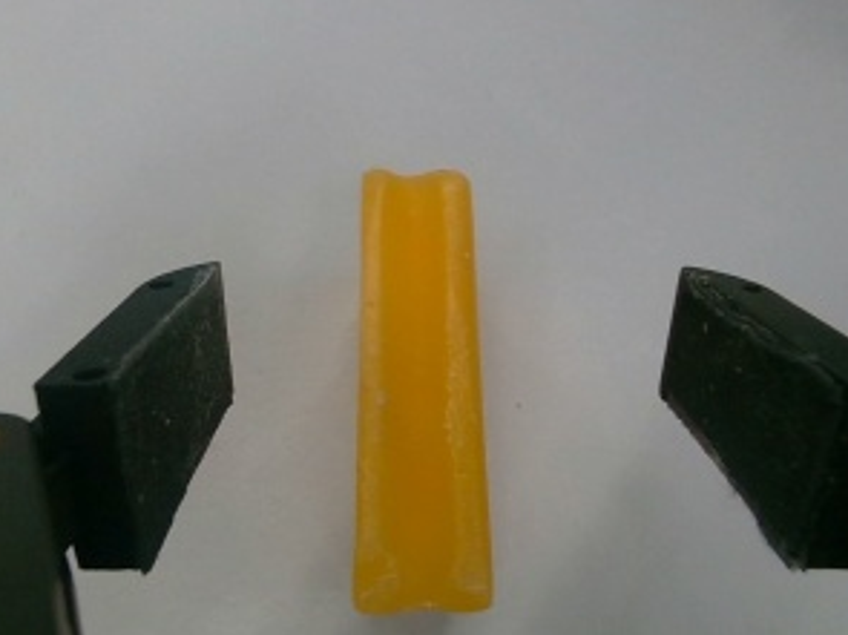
Quick question, how long is the orange block at x=424, y=553? A rough figure will do.
Around 106mm.

Report the depth value at the orange block at x=424, y=553. A rough figure will do.
Around 134mm.

Does the orange block at x=424, y=553 measure less than 70mm from side to side?
Yes.

